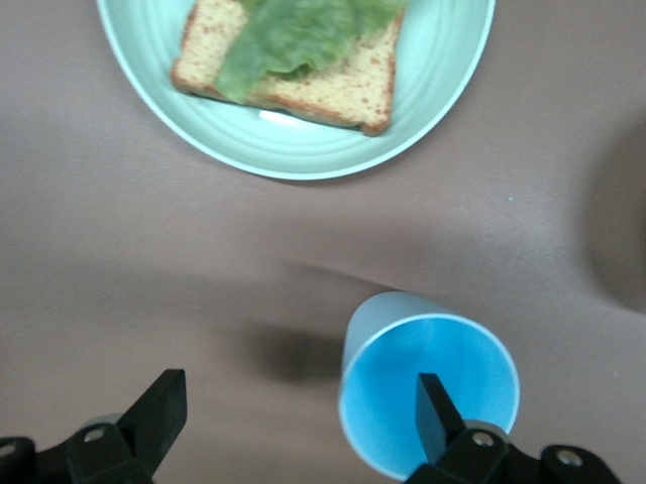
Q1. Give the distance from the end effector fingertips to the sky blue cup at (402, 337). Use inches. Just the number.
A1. 4.0

